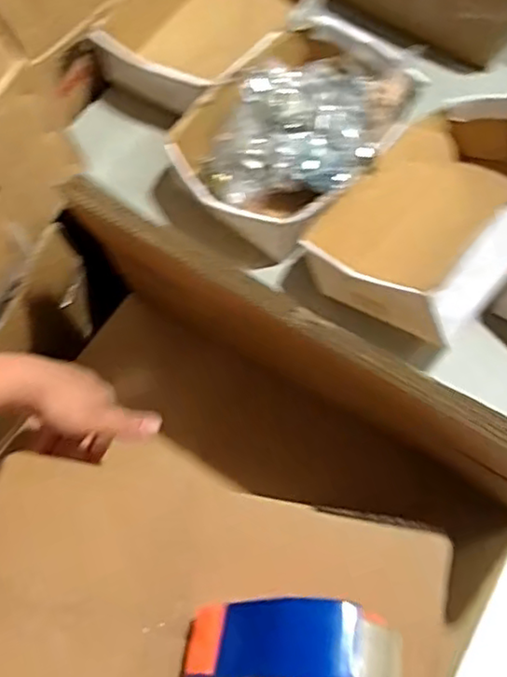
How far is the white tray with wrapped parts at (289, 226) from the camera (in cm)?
68.6
